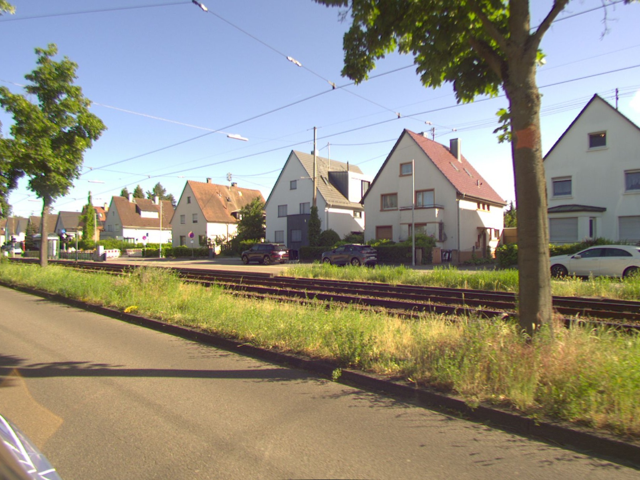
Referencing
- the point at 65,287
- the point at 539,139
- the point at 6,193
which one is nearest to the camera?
the point at 539,139

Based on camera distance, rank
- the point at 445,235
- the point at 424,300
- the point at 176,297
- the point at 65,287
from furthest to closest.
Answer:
the point at 445,235 > the point at 65,287 > the point at 176,297 > the point at 424,300

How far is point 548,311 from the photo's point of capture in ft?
27.2

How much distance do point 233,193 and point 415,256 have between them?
4356 cm

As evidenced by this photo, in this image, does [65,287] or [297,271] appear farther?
[297,271]

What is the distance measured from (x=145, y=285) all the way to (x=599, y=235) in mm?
21366

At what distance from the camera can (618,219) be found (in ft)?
78.7

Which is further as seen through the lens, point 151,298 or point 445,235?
point 445,235

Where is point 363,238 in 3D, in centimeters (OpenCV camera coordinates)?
(427, -16, 3875)

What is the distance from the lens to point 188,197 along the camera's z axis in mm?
59822

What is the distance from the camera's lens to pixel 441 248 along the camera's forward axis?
28.9 m

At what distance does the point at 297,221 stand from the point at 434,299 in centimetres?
3133

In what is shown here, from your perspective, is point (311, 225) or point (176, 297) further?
point (311, 225)

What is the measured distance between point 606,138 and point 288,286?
2287cm

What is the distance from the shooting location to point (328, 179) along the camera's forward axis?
144ft

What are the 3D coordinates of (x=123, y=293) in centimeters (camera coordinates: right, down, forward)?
(-484, 129, 1000)

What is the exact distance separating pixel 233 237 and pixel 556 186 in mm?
34020

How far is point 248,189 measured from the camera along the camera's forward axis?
223ft

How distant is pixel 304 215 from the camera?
40.4 metres

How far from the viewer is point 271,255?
31025mm

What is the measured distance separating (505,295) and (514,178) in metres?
7.41

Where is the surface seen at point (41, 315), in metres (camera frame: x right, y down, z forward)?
(-5.93, 1.56, 8.66)

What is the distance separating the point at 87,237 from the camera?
230 ft
